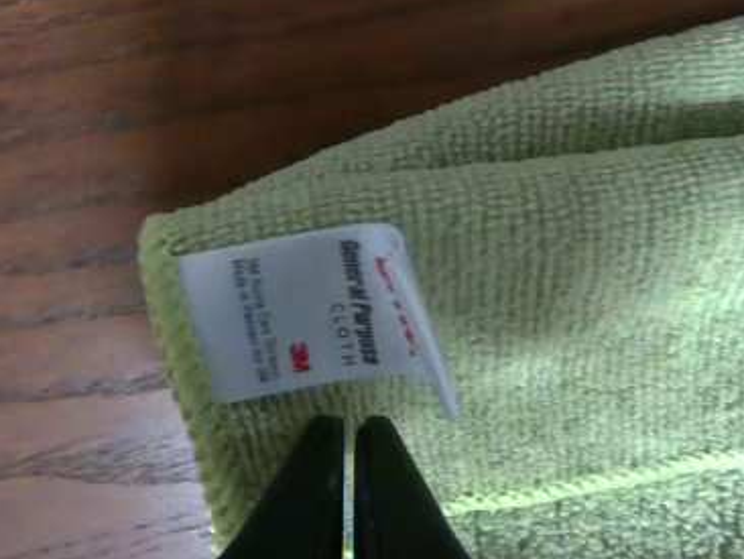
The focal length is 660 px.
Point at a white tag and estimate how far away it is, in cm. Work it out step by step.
Pixel: (307, 299)
Endpoints: (207, 357), (427, 317)
Size in the image = √((427 - 207)² + (357 - 317)²) = 224 px
Actual size ≈ 2.6 cm
Distance = focal length × actual size / size in the image = 660 × 2.6 / 224 = 7.7 cm
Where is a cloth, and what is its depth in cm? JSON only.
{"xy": [692, 214], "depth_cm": 8.0}
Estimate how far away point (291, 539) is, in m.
0.060
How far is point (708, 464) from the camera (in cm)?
9.4
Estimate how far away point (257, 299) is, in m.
0.076
